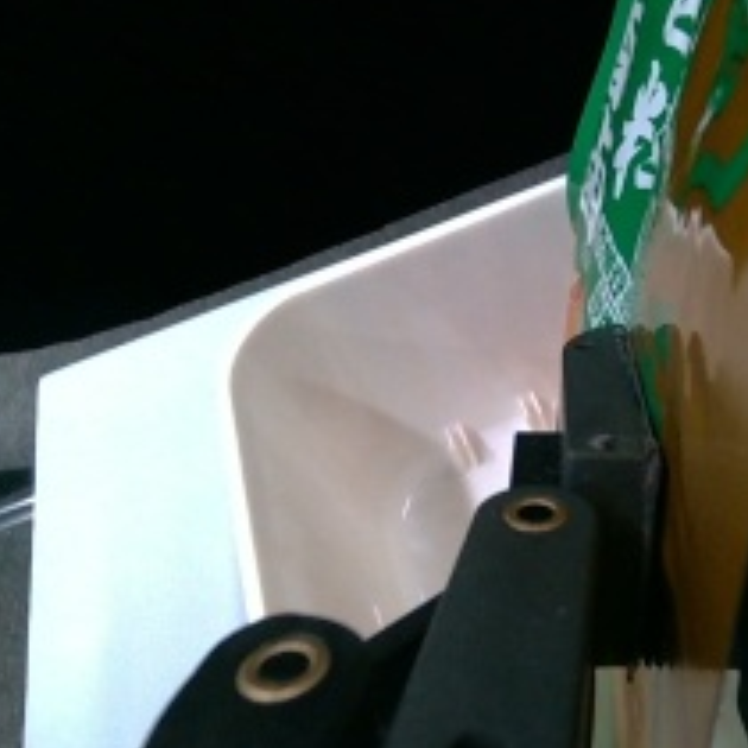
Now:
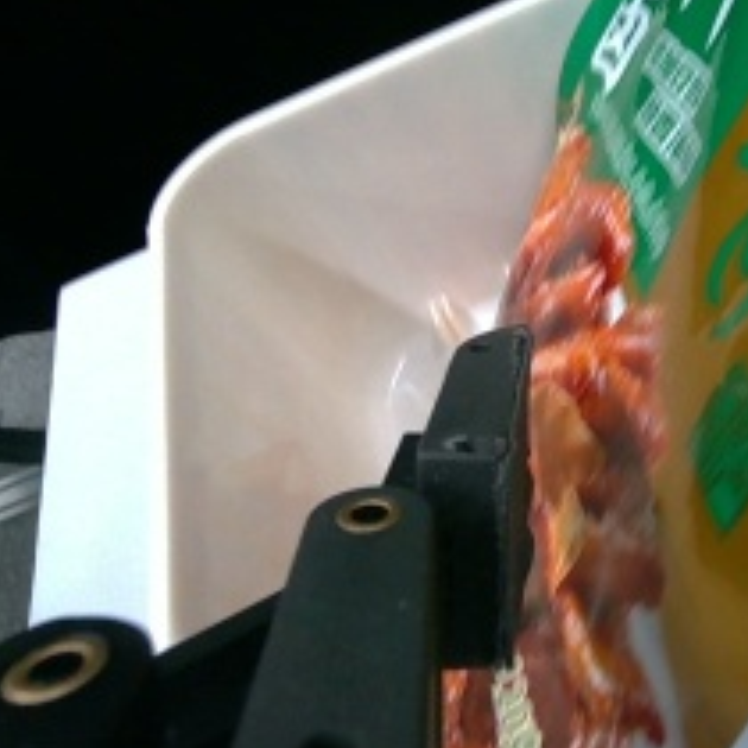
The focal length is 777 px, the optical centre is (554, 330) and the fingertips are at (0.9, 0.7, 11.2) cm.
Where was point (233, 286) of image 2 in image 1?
[278, 433]
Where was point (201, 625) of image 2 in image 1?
out of view
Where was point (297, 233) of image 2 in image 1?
[334, 375]
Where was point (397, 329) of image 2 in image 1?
[412, 452]
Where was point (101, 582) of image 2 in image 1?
[114, 689]
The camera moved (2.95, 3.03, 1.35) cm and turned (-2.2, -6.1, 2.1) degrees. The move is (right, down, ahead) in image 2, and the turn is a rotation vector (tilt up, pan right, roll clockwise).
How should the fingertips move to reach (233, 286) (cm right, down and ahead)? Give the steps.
Same point in image 1: (278, 433)
Lens distortion: small
With the camera's turn undone = (278, 433) rotated by (2.2, 6.1, -2.1) degrees = (372, 408)
Shift in x = 372 - 233 = 139 px
Pixels from centre = 372 - 554 = -182 px
Depth = (focal length * move right - pixels from centre * move ahead) / shift = (777 * 2.95 - (-182) * 1.35) / 139 = (2292.15 - (-245.7)) / 139 = 2537.85 / 139 = 18.3 cm
Right of the camera = (x - centre x) * depth / focal length = (233 - 554) * 18.3 / 777 = -7.6 cm
Down from the camera = (y - centre y) * depth / focal length = (286 - 330) * 18.3 / 777 = -1.0 cm
Offset = (right, down, depth) - fingertips = (-7.6, -1.0, 18.3) - (0.9, 0.7, 11.2) = (-8.5, -1.7, 7.1) cm
Between the fingers? no
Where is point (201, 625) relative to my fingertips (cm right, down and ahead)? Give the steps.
Same point in image 1: out of view, so can't triangulate
Depth by eye: about 11.9 cm
Right of the camera = (x - centre x) * depth / focal length = (201 - 554) * 11.9 / 777 = -5.4 cm
Down from the camera = (y - centre y) * depth / focal length = (625 - 330) * 11.9 / 777 = 4.5 cm
Offset = (right, down, depth) - fingertips = (-5.4, 4.5, 11.9) - (0.9, 0.7, 11.2) = (-6.3, 3.8, 0.7) cm
Between the fingers? no
